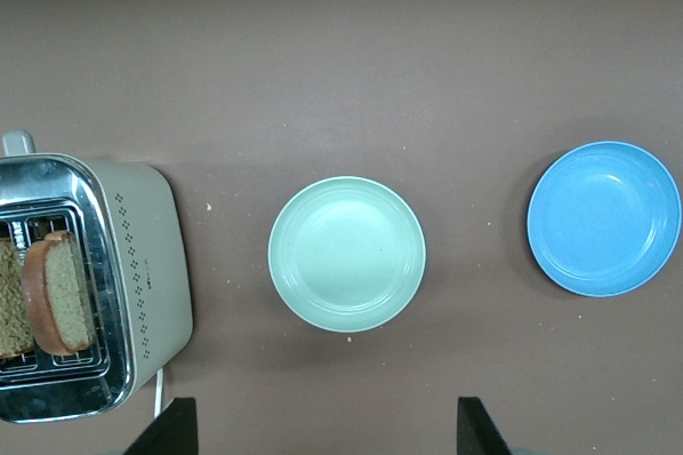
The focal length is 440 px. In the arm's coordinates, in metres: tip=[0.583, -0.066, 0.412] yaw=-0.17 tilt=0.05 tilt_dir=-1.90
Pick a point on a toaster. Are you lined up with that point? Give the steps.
Toaster: at (115, 205)
Spot straight below the gripper: (351, 244)
Offset right in the image ≈ -0.222 m
Offset up in the image ≈ 0.063 m
Image right, in the arm's axes = (cos(yaw), sin(yaw)) = (cos(-0.17), sin(-0.17)) = (0.986, -0.169)
Image up, in the arm's axes = (-sin(yaw), cos(yaw)) = (0.169, 0.986)
Move = offset right × image right + offset up × image up = -0.222 × (0.986, -0.169) + 0.063 × (0.169, 0.986) = (-0.208, 0.100) m
Target = tip + move = (0.583, -0.066) + (-0.208, 0.100) = (0.375, 0.034) m
Length of the move = √((-0.208)² + 0.100²) = 0.231 m
Lined up (within 0.02 m)? 0.231 ≥ 0.02, so no
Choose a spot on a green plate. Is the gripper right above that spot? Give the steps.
Green plate: at (346, 240)
Spot straight below the gripper: (351, 244)
Offset right in the image ≈ -0.006 m
Offset up in the image ≈ 0.005 m
Image right, in the arm's axes = (cos(yaw), sin(yaw)) = (cos(-0.17), sin(-0.17)) = (0.986, -0.169)
Image up, in the arm's axes = (-sin(yaw), cos(yaw)) = (0.169, 0.986)
Move = offset right × image right + offset up × image up = -0.006 × (0.986, -0.169) + 0.005 × (0.169, 0.986) = (-0.005, 0.006) m
Target = tip + move = (0.583, -0.066) + (-0.005, 0.006) = (0.578, -0.060) m
Length of the move = √((-0.005)² + 0.006²) = 0.008 m
Lined up (within 0.02 m)? 0.008 < 0.02, so yes
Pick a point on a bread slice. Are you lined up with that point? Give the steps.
Bread slice: at (54, 285)
Spot straight below the gripper: (351, 244)
Offset right in the image ≈ -0.246 m
Offset up in the image ≈ -0.001 m
Image right, in the arm's axes = (cos(yaw), sin(yaw)) = (cos(-0.17), sin(-0.17)) = (0.986, -0.169)
Image up, in the arm's axes = (-sin(yaw), cos(yaw)) = (0.169, 0.986)
Move = offset right × image right + offset up × image up = -0.246 × (0.986, -0.169) + (-0.001) × (0.169, 0.986) = (-0.243, 0.041) m
Target = tip + move = (0.583, -0.066) + (-0.243, 0.041) = (0.340, -0.025) m
Length of the move = √((-0.243)² + 0.041²) = 0.246 m
Lined up (within 0.02 m)? 0.246 ≥ 0.02, so no
